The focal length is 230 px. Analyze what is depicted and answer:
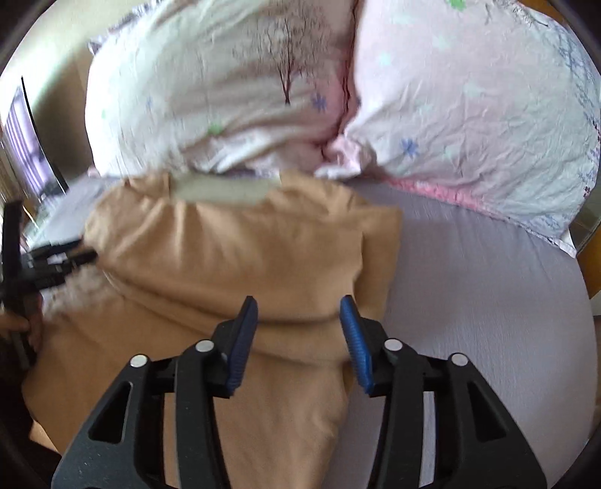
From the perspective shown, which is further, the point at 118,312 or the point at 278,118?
the point at 278,118

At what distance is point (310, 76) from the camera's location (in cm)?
23.8

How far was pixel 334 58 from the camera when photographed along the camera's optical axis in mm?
227

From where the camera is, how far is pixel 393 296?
21.4 cm

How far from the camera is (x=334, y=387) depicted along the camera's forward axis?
0.543 feet

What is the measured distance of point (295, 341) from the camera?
185mm

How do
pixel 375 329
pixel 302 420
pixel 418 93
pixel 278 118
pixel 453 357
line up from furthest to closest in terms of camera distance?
pixel 278 118
pixel 418 93
pixel 302 420
pixel 375 329
pixel 453 357

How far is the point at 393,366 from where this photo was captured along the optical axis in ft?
0.22

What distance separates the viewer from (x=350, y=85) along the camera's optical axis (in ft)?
0.85

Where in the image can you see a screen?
[26,151]

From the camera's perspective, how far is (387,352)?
0.07 metres

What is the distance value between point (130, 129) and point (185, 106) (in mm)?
123

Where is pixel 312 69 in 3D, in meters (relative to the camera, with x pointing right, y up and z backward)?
(0.017, 0.225, -0.231)

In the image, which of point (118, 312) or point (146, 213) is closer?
point (118, 312)

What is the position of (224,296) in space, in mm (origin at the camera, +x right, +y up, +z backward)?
(-67, -45, -199)

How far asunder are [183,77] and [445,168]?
1.208 ft

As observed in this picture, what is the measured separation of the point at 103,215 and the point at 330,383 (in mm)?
409

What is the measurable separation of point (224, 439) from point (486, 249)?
0.37 m
